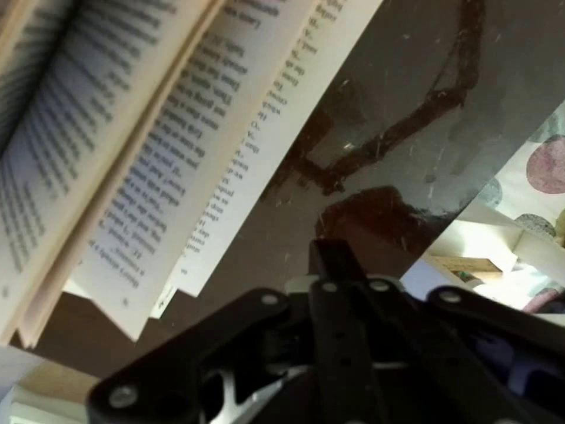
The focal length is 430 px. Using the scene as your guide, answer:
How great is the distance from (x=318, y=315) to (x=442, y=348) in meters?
0.028

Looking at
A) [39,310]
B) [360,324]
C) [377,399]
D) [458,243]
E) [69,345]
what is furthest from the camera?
[458,243]

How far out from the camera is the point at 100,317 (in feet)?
0.878

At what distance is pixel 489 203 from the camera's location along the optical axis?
103.5 centimetres

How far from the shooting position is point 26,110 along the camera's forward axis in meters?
0.191

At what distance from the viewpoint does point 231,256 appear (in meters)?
0.288

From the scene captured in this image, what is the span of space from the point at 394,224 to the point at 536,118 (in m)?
0.137

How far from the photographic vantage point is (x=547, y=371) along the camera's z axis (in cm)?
10.3

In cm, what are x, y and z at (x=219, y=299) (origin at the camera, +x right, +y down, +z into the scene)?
(-4.4, 6.1, 29.9)

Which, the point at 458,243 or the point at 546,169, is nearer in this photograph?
the point at 458,243

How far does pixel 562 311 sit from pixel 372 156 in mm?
1100

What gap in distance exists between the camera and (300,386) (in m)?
0.091

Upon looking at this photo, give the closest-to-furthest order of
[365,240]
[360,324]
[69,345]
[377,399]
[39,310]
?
[377,399] → [360,324] → [39,310] → [69,345] → [365,240]

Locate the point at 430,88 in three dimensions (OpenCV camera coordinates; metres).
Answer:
(0.097, -0.082, 0.293)

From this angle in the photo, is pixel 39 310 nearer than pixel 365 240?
Yes

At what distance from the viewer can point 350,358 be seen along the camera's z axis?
0.090 metres

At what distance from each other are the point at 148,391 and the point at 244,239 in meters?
0.203

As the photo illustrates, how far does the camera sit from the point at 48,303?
0.142 m

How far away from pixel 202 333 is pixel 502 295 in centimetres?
116.6

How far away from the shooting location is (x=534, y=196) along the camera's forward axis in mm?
1059

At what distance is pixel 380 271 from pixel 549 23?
21.0 centimetres

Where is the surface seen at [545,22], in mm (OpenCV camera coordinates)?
(179, -130, 309)

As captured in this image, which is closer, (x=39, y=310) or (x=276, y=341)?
(x=276, y=341)
